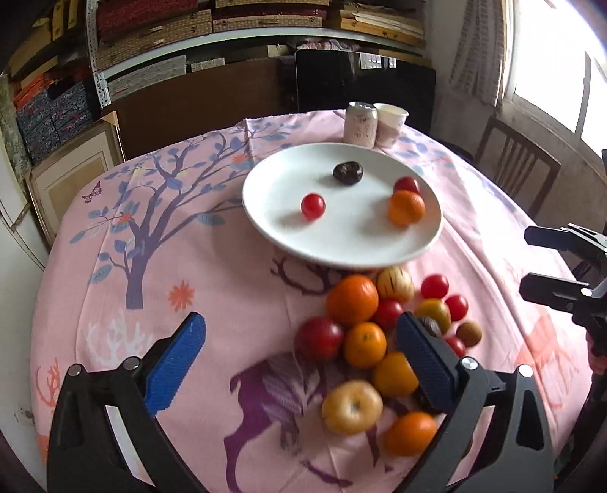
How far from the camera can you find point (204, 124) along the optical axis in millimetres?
912

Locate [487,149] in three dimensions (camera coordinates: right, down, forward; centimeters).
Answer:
(76.1, -40.8, 65.3)

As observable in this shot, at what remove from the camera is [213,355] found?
180 mm

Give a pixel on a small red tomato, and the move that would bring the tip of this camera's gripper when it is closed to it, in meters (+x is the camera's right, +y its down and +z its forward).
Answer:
(313, 206), offset (0.016, -0.085, 0.133)

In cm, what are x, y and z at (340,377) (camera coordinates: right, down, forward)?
(3.3, 10.6, 17.1)

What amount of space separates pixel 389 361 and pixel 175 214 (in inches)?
12.35

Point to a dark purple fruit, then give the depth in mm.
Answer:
[347,173], 321 mm

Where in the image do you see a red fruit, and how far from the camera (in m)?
(407, 185), 0.277 m

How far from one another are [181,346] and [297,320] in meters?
0.132

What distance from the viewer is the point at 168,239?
0.266 metres

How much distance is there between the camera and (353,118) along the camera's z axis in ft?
1.246

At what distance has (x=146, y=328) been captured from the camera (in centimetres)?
19.0

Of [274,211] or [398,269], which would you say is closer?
[398,269]

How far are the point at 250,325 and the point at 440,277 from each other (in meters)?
0.190

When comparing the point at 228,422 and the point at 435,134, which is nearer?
the point at 228,422

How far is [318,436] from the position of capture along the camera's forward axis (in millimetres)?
138

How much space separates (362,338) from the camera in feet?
0.533

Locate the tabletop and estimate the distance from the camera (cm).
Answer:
(159, 266), 24.0 cm

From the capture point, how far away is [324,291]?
224 mm

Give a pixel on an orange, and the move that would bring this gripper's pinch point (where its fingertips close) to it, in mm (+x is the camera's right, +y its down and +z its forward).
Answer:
(406, 208), offset (123, -83, 117)

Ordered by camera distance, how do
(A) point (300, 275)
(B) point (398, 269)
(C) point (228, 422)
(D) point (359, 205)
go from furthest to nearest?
(D) point (359, 205) > (A) point (300, 275) > (B) point (398, 269) > (C) point (228, 422)

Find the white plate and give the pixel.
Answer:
[334, 254]

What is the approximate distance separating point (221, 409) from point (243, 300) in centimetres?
10.5
